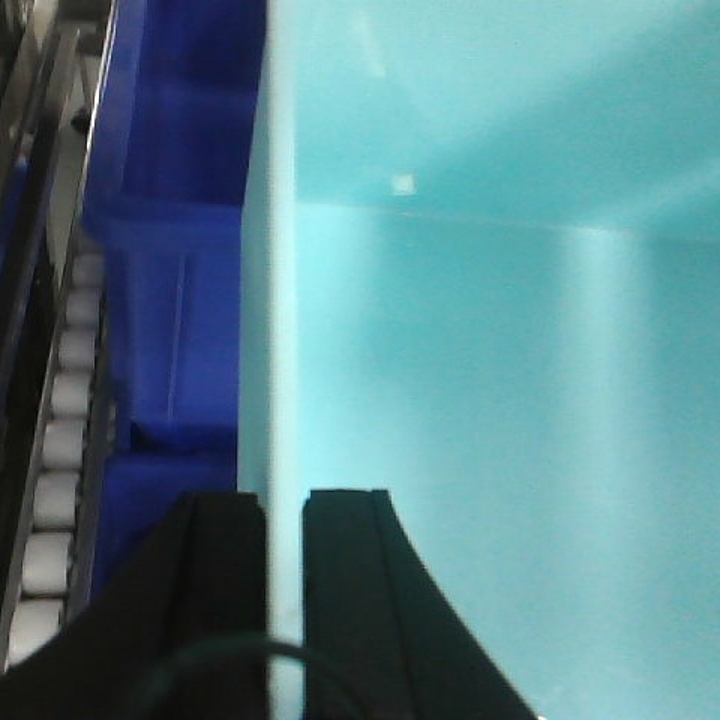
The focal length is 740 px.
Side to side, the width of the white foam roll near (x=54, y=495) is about one inch.
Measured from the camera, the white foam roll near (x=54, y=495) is seventeen inches away.
